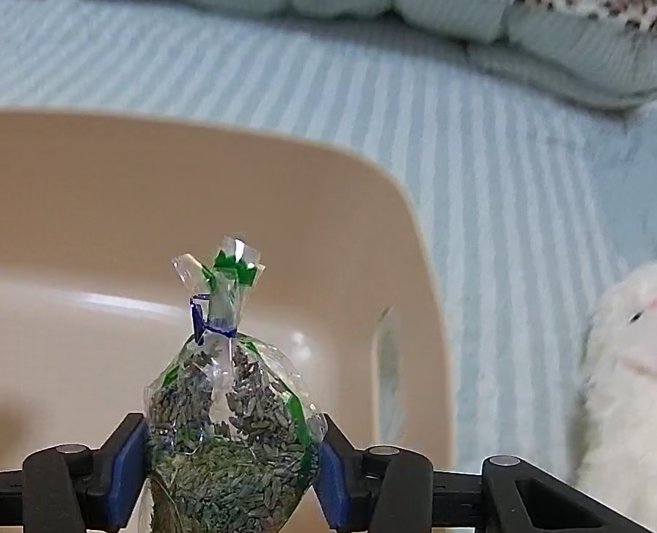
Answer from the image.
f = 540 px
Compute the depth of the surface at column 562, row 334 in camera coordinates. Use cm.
About 34.7 centimetres.
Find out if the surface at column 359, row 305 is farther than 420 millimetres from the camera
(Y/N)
N.
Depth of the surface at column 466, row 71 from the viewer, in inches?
24.4 inches.
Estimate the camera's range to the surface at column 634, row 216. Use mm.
Roughly 481 millimetres from the viewpoint.
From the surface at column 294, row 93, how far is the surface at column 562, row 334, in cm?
It comes to 31.6 centimetres.
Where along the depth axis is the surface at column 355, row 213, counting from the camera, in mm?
It's roughly 247 millimetres from the lens.
